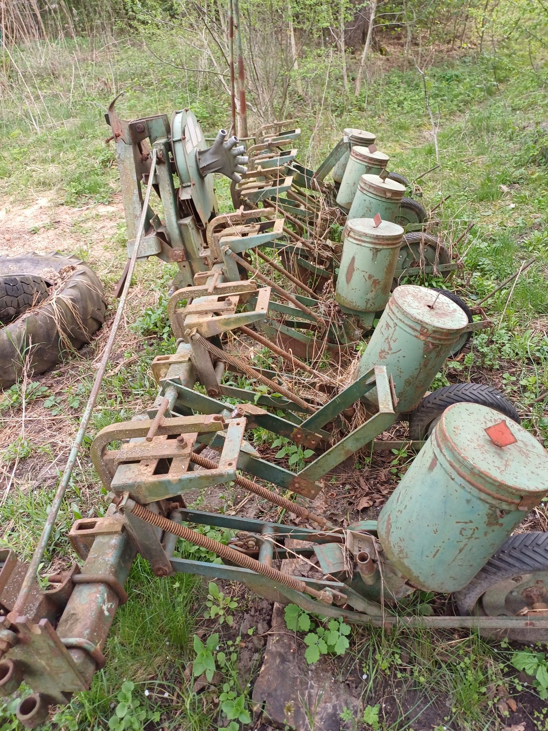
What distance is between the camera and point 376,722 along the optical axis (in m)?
1.91

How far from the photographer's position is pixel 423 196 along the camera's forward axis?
6.31 m

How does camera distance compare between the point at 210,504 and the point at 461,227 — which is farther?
the point at 461,227

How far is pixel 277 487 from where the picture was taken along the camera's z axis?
9.74 feet

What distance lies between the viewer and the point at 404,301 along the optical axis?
261 cm

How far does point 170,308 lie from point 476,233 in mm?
3787

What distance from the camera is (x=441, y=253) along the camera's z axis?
4562mm

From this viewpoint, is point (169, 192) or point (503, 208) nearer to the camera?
point (169, 192)

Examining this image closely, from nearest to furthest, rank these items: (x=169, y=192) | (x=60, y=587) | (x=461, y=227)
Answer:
1. (x=60, y=587)
2. (x=169, y=192)
3. (x=461, y=227)

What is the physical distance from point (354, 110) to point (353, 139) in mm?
5067

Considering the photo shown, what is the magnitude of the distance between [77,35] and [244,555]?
13.7 m

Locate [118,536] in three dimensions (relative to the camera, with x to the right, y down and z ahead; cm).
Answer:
(-58, 64, 179)

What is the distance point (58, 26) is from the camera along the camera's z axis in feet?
30.1

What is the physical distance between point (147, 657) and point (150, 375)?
2079mm

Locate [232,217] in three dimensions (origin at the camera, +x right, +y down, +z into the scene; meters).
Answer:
(-0.30, -1.07, 3.45)

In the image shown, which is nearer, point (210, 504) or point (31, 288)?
point (210, 504)

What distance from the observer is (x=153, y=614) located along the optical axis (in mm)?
2240

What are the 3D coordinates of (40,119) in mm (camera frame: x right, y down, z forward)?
(-4178, -4394, 8555)

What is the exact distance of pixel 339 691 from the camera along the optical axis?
203 cm

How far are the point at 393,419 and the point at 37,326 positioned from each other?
3.05 meters

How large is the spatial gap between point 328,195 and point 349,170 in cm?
68

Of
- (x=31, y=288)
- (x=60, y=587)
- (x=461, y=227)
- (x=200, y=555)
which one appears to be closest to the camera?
(x=60, y=587)

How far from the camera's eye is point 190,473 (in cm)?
162
